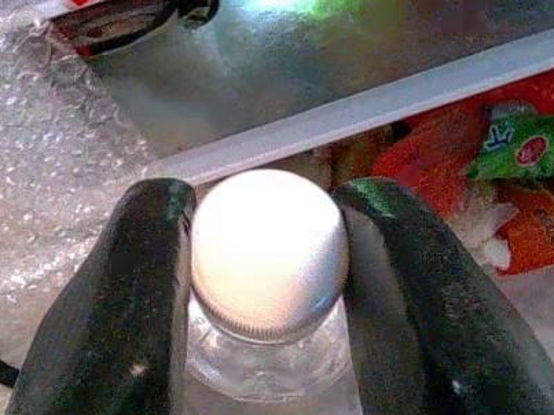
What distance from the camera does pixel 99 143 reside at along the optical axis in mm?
188

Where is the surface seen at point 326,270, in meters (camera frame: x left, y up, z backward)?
(-0.008, -0.010, -0.089)

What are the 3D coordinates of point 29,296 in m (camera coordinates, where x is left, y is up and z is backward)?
(0.105, -0.038, -0.230)

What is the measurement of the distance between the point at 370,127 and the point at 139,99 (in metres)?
0.20

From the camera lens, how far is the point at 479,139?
1.596 feet

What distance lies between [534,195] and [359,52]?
214mm

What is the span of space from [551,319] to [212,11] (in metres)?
0.52

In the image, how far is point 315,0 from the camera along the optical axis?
517mm

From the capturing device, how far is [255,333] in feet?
0.28

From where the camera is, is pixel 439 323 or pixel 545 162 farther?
pixel 545 162

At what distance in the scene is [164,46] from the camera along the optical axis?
521mm

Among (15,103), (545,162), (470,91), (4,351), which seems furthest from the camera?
(545,162)

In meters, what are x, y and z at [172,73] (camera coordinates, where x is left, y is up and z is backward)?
(0.094, 0.121, -0.487)

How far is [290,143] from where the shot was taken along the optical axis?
1.275ft

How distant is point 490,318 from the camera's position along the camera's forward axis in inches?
2.60

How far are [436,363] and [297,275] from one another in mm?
30

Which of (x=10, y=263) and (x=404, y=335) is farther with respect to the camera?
(x=10, y=263)

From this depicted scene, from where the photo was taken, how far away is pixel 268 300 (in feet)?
0.28

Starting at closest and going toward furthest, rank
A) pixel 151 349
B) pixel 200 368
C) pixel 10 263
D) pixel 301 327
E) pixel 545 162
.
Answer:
pixel 151 349
pixel 301 327
pixel 200 368
pixel 10 263
pixel 545 162

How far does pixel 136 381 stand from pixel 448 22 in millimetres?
449

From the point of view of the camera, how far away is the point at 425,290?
6.8 cm

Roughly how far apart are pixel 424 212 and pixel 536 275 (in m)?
0.57

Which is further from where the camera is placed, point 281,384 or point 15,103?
point 15,103
